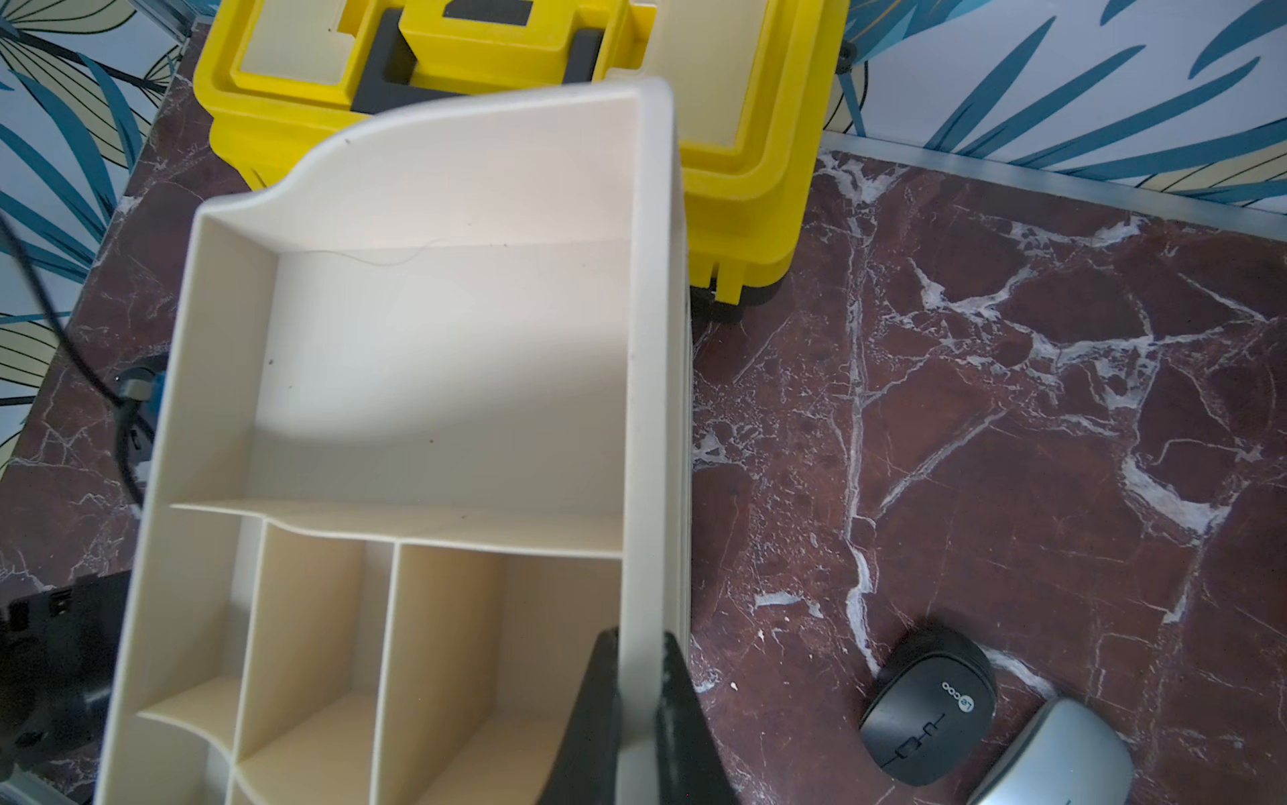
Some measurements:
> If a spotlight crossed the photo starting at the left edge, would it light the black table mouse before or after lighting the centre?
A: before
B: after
B
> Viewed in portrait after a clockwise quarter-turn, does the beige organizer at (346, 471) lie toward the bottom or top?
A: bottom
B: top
B
